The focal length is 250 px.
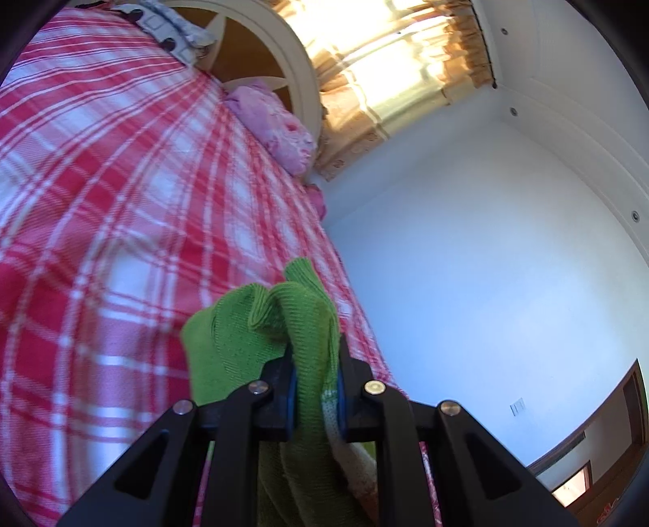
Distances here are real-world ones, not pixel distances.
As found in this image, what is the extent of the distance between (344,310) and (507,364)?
1225 mm

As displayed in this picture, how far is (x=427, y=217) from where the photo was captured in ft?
5.69

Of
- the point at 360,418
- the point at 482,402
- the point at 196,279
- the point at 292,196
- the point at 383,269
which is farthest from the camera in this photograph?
the point at 383,269

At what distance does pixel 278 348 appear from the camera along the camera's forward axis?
0.369 ft

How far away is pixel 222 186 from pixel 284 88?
117.1cm

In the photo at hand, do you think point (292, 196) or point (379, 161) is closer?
point (292, 196)

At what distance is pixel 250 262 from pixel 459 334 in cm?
141.6

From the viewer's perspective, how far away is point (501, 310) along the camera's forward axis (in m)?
1.20

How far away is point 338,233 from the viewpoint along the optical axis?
214.8 cm

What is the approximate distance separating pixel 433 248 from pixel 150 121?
1739 mm

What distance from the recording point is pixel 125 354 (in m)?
0.12

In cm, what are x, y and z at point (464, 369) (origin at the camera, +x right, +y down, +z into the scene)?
(87.7, 55.6, 120.6)

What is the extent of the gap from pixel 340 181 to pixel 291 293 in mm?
1911

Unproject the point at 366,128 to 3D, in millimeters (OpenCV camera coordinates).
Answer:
(352, -1050, 1512)

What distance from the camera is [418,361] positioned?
138.6 cm

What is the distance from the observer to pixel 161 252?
0.21 meters

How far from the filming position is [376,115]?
4.767ft

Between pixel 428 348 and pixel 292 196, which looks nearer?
pixel 292 196

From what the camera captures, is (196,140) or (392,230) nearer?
(196,140)

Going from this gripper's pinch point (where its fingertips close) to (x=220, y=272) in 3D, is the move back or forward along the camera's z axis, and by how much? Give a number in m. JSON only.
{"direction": "forward", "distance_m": 0.142}

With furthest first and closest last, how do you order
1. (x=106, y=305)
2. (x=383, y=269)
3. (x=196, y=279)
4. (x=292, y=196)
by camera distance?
(x=383, y=269), (x=292, y=196), (x=196, y=279), (x=106, y=305)

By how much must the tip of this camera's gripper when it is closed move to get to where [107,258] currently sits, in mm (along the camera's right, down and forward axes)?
(-167, -49, 15)

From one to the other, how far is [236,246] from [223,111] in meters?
0.74

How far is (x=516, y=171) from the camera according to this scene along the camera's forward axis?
1392 millimetres

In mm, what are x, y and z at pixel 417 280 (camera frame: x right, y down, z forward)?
(693, 31, 1602)

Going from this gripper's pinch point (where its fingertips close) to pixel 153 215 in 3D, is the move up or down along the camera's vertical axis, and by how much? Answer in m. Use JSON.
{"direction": "up", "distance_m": 0.100}

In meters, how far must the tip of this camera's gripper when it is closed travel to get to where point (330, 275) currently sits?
0.59
